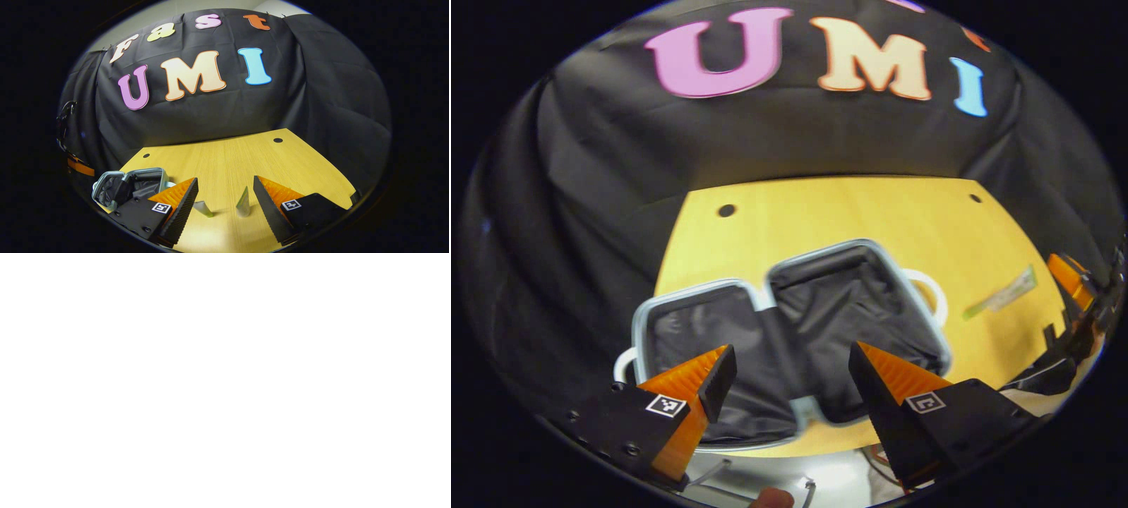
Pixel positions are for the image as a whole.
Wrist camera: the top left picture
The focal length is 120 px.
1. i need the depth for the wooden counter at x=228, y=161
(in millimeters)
It's 500 mm away.
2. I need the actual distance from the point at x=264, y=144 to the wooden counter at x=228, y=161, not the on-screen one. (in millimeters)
233 mm or so.
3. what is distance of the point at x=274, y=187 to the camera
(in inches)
Roughly 4.1 in.
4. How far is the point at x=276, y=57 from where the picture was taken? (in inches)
Somewhere near 21.4 in.
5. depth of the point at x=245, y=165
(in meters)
0.457 m, roughly.
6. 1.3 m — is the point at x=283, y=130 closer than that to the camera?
yes
